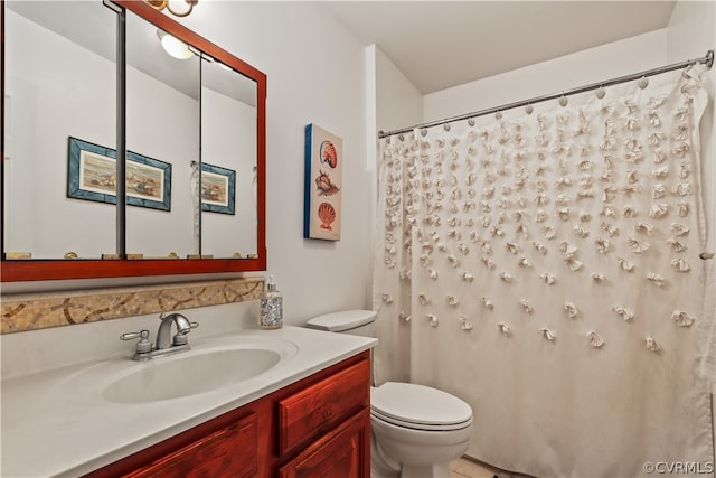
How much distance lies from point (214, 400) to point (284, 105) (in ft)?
4.34

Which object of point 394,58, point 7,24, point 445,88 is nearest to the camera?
point 7,24

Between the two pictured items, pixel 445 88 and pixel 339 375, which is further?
pixel 445 88

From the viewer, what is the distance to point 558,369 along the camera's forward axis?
5.51 ft

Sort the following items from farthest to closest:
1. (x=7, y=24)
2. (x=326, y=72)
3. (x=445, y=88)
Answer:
(x=445, y=88) > (x=326, y=72) > (x=7, y=24)

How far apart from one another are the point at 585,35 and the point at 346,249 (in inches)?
79.5

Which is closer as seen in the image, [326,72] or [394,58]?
[326,72]

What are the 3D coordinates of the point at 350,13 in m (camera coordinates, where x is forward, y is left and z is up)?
(1.96, 0.04, 1.28)

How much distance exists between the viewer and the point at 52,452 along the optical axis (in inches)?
19.8

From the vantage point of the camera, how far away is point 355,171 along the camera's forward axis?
7.04ft

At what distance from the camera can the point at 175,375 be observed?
0.97 metres

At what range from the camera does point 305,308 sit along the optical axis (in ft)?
5.53

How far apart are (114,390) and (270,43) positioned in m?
1.45

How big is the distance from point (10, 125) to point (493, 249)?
1869 mm

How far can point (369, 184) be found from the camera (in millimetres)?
2268

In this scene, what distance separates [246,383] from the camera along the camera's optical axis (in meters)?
0.77

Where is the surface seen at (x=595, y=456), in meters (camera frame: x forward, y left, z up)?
(1.59, -1.10, -1.01)

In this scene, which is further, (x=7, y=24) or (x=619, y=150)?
(x=619, y=150)

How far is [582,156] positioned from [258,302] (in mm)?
1621

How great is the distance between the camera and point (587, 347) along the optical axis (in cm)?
161

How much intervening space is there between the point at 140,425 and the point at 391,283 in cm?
164

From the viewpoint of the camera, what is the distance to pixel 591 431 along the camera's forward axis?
5.25 ft

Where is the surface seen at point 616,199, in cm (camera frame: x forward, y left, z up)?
(155, -117, 18)
